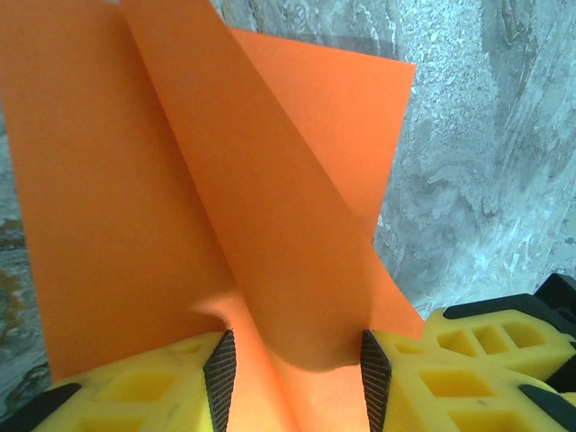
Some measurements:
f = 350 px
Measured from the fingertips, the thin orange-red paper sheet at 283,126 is 58 millimetres away.
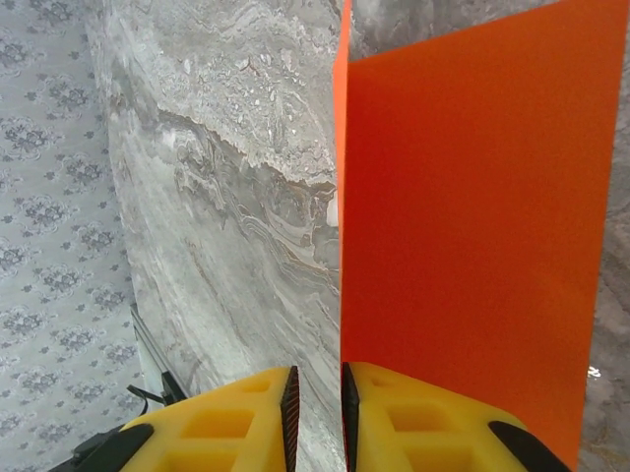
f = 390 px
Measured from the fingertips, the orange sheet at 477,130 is 79 millimetres away.
